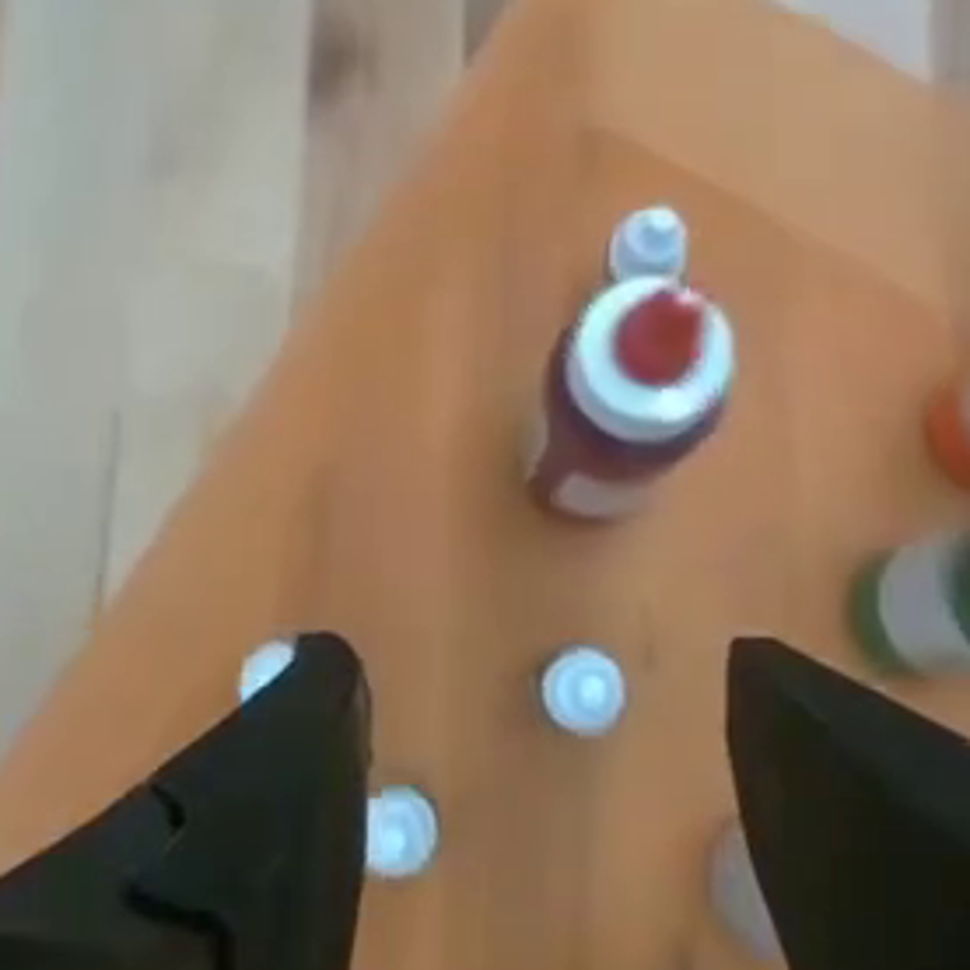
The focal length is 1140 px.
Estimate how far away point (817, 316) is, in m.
0.299
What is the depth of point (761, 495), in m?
0.290
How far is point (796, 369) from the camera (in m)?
0.296
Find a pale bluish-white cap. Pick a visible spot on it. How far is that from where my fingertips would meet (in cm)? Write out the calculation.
Where the fingertips would meet: pixel (554, 684), depth ≈ 10.9 cm
Pale bluish-white cap: pixel (583, 684), depth ≈ 23.7 cm
Ahead = object depth − fingertip depth = 23.7 − 10.9 = 12.8 cm
Right of the fingertips ≈ 1.8 cm
Down from the fingertips ≈ 2.2 cm
Total distance = √(ahead² + right² + down²) = √(12.8² + 1.8² + 2.2²) = 13.1 cm
